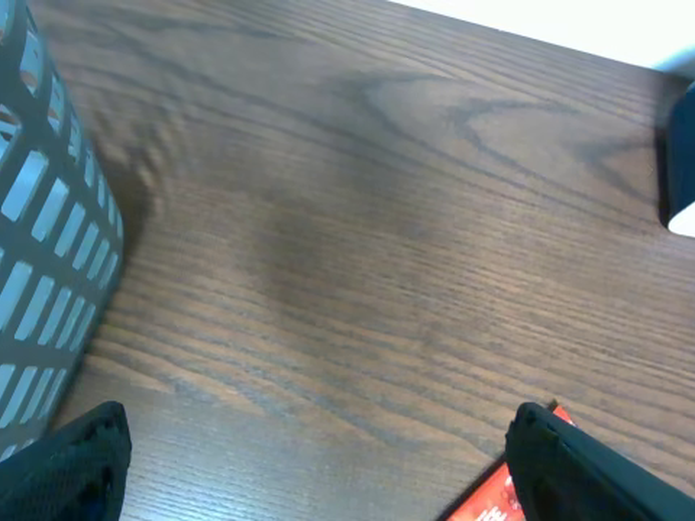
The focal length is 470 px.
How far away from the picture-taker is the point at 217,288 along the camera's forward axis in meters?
0.315

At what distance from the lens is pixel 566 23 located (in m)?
0.408

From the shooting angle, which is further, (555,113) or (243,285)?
(555,113)

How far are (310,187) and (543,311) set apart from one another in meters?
0.191

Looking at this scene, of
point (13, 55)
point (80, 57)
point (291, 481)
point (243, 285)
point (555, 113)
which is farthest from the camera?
point (555, 113)

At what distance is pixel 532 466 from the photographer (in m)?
0.088

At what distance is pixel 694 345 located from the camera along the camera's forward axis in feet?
1.167

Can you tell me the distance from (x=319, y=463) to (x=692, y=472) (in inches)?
9.94

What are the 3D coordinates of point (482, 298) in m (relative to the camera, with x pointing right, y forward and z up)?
(0.096, 0.342, -0.027)

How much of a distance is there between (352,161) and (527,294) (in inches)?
6.36

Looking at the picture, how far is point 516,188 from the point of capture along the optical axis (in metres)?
0.373

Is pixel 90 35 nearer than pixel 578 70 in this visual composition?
Yes

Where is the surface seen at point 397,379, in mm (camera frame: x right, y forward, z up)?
(33, 315, -79)

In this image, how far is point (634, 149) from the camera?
40.0 cm

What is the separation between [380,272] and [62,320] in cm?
20.0

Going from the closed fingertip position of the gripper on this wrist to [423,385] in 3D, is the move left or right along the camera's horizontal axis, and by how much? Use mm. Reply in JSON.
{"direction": "right", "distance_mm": 57}

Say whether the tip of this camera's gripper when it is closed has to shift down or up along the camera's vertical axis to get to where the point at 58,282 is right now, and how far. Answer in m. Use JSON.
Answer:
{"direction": "up", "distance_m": 0.024}

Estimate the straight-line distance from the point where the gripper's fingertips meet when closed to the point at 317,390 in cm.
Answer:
21.7

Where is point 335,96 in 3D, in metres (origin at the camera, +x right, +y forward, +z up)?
(-0.010, 0.374, 0.131)

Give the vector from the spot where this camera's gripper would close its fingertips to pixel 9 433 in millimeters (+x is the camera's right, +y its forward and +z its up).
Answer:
(-141, 100, -42)

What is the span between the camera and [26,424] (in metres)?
0.211

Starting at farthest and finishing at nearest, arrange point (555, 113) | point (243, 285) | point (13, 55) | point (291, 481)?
point (555, 113), point (243, 285), point (291, 481), point (13, 55)

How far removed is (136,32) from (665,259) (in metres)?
0.451

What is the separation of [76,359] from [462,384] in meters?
0.243

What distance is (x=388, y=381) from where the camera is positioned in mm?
314

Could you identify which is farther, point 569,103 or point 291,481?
point 569,103

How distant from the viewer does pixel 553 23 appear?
40.9 centimetres
